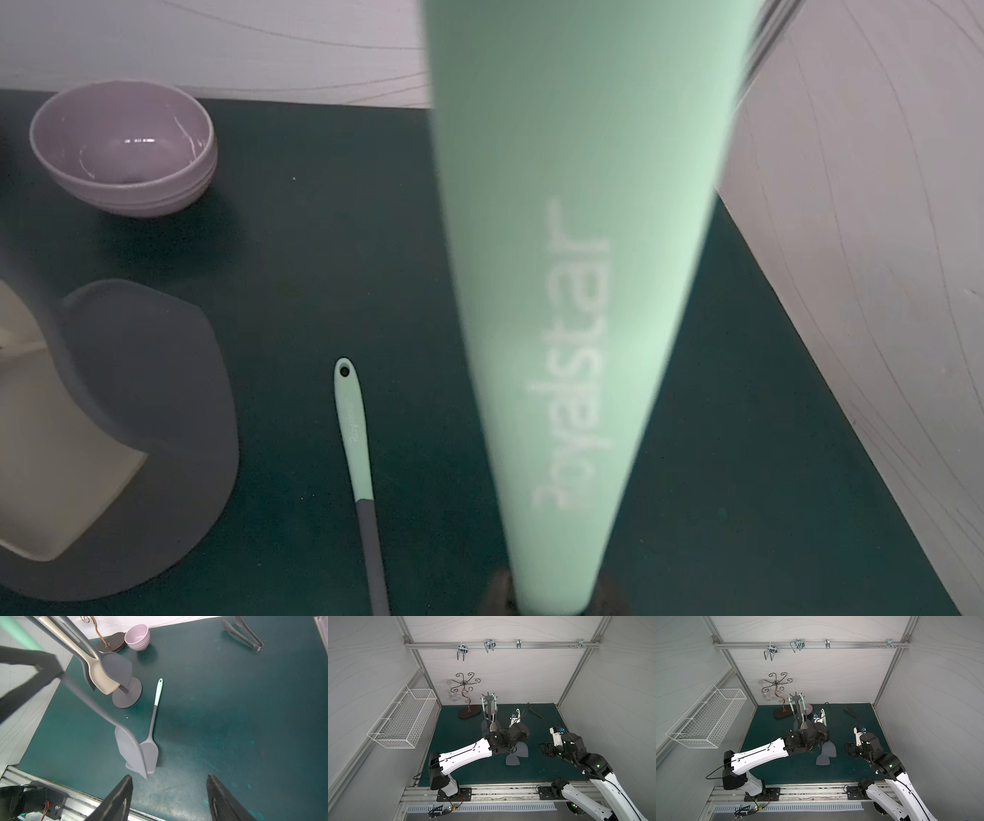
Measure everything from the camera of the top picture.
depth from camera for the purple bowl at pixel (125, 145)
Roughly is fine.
46cm

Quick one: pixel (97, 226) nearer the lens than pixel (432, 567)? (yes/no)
no

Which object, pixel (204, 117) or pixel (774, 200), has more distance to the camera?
pixel (774, 200)

